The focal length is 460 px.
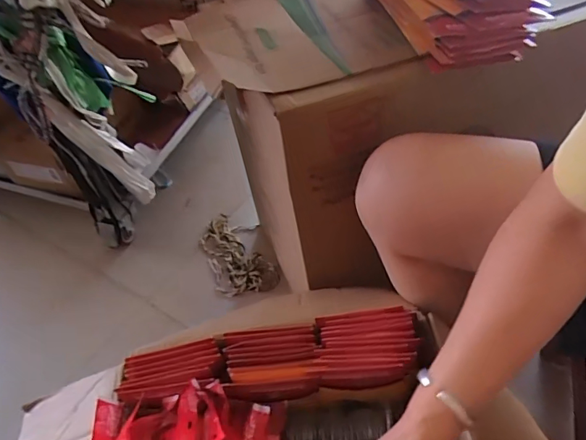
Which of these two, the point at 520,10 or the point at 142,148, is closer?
the point at 520,10

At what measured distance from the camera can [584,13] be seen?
55.7 cm

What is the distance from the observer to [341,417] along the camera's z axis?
555mm

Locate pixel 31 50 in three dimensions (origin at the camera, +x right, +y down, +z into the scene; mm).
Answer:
(-329, -213, 609)

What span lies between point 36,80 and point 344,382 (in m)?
0.585

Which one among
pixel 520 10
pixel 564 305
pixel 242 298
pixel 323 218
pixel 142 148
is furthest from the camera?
pixel 142 148

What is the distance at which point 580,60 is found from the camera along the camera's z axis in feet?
1.894

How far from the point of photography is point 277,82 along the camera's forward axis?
541 millimetres

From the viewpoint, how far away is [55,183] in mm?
995

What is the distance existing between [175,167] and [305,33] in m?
0.652

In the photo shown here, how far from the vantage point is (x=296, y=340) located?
1.759 feet

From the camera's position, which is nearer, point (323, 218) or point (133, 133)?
point (323, 218)

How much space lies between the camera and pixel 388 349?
51.2 centimetres

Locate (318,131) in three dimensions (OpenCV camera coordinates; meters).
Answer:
(0.030, -0.103, 0.535)

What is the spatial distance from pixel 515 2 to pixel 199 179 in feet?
2.763

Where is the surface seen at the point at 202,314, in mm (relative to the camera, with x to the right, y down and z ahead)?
(-180, 189, 937)

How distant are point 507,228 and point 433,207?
0.098 meters

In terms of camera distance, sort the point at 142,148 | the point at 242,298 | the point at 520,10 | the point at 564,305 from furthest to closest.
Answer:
the point at 142,148
the point at 242,298
the point at 520,10
the point at 564,305

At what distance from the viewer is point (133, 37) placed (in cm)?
98.4

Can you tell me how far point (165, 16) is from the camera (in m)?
1.181

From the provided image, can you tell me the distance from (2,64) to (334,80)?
0.470 metres

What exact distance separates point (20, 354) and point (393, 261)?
0.810 meters

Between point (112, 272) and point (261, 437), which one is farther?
point (112, 272)
